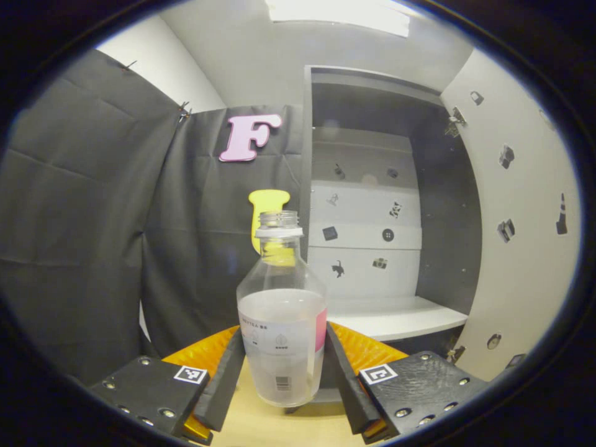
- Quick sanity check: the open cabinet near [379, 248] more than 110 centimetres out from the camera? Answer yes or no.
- No
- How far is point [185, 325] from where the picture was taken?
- 75.3 centimetres
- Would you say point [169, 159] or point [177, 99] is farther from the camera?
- Point [177, 99]
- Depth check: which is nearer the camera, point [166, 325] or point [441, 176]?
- Point [441, 176]
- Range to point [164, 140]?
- 88.7 centimetres
